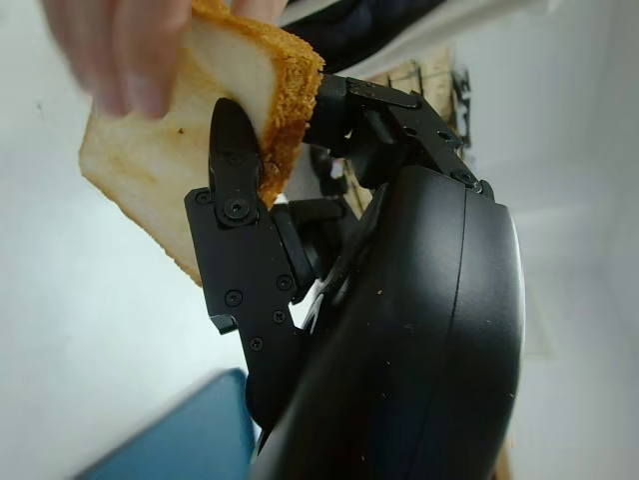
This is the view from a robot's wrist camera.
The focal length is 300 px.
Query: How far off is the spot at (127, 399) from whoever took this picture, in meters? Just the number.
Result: 0.247
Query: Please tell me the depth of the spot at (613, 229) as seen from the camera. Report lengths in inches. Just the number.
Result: 116.8
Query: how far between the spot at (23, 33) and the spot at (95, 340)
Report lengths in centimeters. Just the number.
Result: 23.7
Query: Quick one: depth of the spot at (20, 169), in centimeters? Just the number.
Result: 20.4
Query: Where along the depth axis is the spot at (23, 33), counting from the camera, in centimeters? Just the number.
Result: 21.4
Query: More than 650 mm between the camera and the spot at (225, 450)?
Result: no
